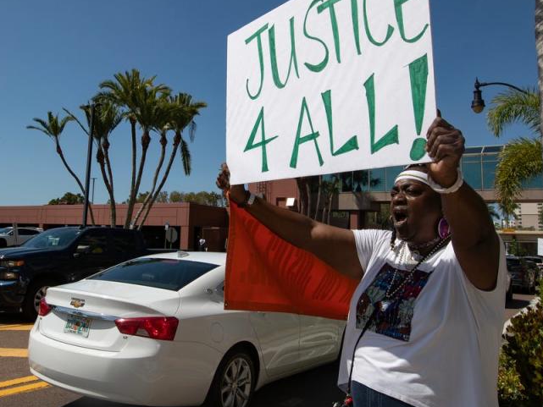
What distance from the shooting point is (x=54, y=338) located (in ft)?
13.5

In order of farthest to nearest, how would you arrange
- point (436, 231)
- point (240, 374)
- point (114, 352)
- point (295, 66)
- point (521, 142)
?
point (521, 142), point (240, 374), point (114, 352), point (295, 66), point (436, 231)

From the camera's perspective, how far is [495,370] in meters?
1.89

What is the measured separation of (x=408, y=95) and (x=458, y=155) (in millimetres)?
537

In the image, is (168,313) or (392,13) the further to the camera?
(168,313)

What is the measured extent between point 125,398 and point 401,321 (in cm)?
258

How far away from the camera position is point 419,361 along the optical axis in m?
1.83

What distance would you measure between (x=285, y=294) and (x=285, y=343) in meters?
2.41

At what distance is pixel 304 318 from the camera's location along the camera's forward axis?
17.7 ft

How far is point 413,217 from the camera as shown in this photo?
1.99m

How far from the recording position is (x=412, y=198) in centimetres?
199

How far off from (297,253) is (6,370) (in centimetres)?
436

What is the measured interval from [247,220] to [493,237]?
134cm

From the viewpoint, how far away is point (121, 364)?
3696 millimetres

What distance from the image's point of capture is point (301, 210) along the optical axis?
28336mm

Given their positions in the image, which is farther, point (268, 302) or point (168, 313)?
point (168, 313)

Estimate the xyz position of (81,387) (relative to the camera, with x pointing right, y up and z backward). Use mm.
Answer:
(-1488, -1443, -3817)

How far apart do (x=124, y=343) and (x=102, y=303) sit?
44 cm

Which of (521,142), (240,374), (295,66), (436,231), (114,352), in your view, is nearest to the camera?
(436,231)

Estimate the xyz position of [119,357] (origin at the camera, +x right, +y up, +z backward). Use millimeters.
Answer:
(-1159, -1173, -3724)

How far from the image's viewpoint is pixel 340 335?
20.0 feet

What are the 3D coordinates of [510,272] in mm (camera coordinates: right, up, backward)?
(9142, -2675, -20317)

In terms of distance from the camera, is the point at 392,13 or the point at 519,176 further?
the point at 519,176
